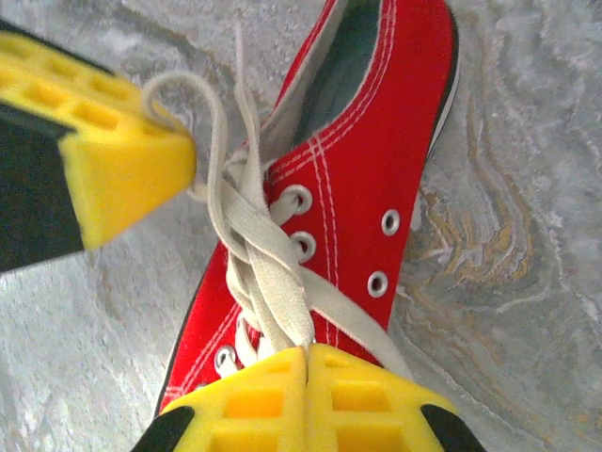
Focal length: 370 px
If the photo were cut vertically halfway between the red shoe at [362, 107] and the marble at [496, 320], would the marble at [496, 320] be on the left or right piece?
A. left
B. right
B.
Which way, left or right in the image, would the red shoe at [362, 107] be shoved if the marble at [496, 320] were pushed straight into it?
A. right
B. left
B.
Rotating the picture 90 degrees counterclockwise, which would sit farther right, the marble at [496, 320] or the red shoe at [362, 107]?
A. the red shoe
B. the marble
B.
